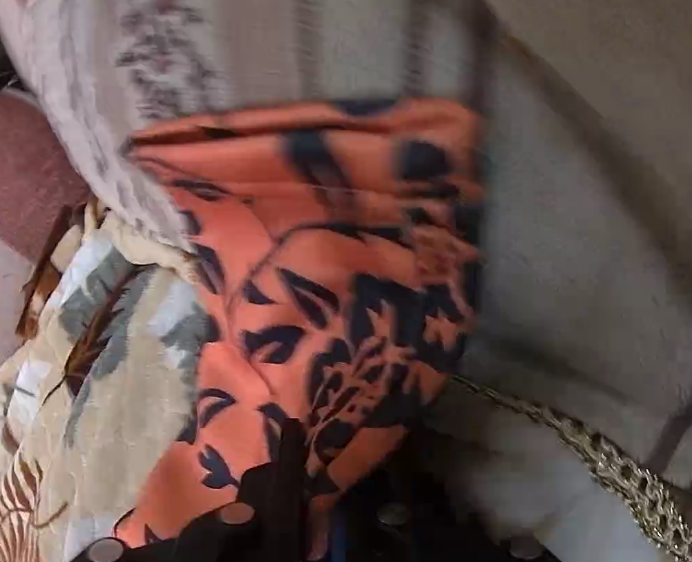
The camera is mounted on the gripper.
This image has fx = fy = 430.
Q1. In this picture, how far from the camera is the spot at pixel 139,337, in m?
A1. 0.220

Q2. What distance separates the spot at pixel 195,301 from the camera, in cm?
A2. 21.2

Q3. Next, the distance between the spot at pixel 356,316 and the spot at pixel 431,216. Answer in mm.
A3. 28

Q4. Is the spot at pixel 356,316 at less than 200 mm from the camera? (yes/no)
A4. yes

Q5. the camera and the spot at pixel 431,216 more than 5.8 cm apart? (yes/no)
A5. yes

